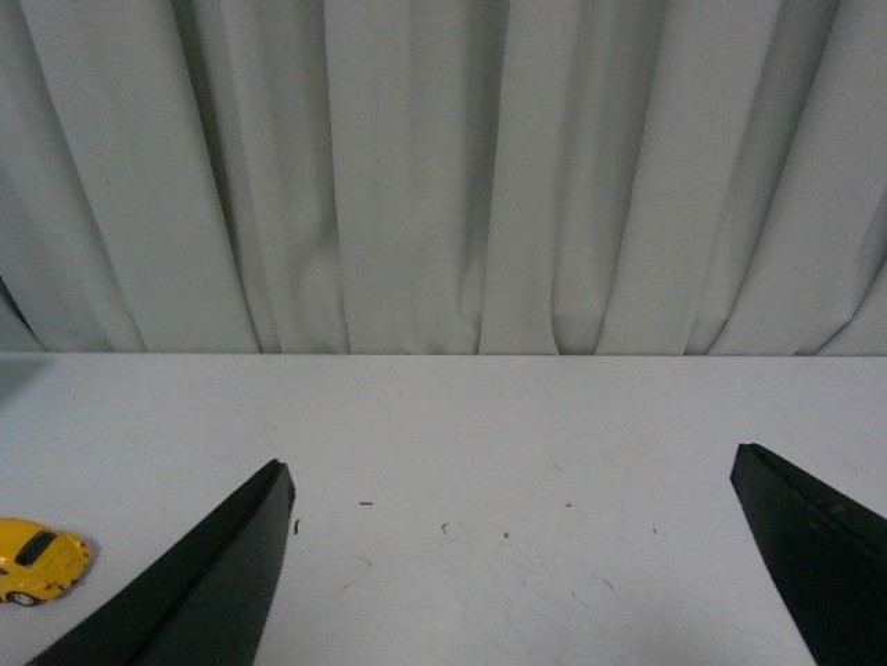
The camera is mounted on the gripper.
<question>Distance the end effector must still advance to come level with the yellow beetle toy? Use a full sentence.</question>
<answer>In the pointing direction, the distance still to close between the jaws and the yellow beetle toy is 15 cm.</answer>
